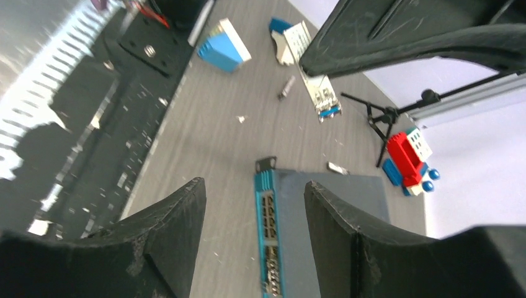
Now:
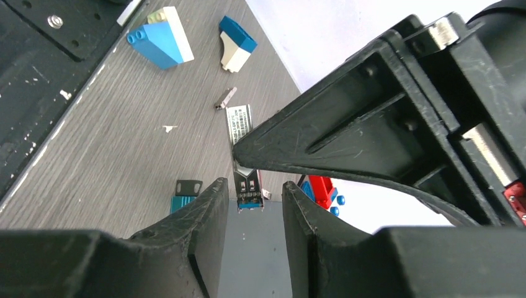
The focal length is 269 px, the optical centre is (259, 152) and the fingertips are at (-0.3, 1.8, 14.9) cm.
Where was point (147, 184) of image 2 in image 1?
[231, 165]
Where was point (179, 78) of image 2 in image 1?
[243, 77]
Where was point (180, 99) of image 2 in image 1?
[246, 94]
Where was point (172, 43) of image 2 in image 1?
[232, 48]
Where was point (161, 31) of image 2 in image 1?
[221, 40]
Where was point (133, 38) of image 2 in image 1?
[202, 52]
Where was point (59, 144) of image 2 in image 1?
[164, 138]
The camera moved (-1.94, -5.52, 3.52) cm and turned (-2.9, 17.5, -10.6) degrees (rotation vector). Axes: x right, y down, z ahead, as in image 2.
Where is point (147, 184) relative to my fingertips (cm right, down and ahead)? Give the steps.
Same point in image 1: (231, 165)
Lens distortion: small
Corrected for the turn = (231, 165) rotated by (2.9, -17.5, 10.6) degrees = (142, 138)
Shift in y = 138 - 184 = -46 px
Pixels from centre = 138 - 152 = -14 px
Depth = (focal length · move down - pixels from centre · move ahead) / shift = (269 · (-5.52) - (-14) · 3.52) / (-46) = (-1484.88 - (-49.28)) / (-46) = -1435.6 / (-46) = 31.2 cm
Right of the camera = (x - centre x) · depth / focal length = (147 - 259) · 31.2 / 269 = -13.0 cm
Down from the camera = (y - centre y) · depth / focal length = (184 - 152) · 31.2 / 269 = 3.7 cm
From the fingertips = (right, down, depth) - fingertips = (-13.0, 3.7, 31.2) - (-0.3, 1.8, 14.9) = (-12.7, 1.9, 16.3) cm
If I closed now, would that point be between the fingertips? no
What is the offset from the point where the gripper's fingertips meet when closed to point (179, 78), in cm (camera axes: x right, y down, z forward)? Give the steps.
Same point in image 1: (243, 77)
Lens distortion: small
Corrected for the turn = (243, 77) rotated by (2.9, -17.5, 10.6) degrees = (173, 47)
Shift in y = 47 - 78 = -31 px
Pixels from centre = 47 - 152 = -105 px
Depth = (focal length · move down - pixels from centre · move ahead) / shift = (269 · (-5.52) - (-105) · 3.52) / (-31) = (-1484.88 - (-369.6)) / (-31) = -1115.28 / (-31) = 36.0 cm
Right of the camera = (x - centre x) · depth / focal length = (179 - 259) · 36.0 / 269 = -10.7 cm
Down from the camera = (y - centre y) · depth / focal length = (78 - 152) · 36.0 / 269 = -9.9 cm
From the fingertips = (right, down, depth) - fingertips = (-10.7, -9.9, 36.0) - (-0.3, 1.8, 14.9) = (-10.4, -11.7, 21.1) cm
If I closed now, would that point be between the fingertips? no
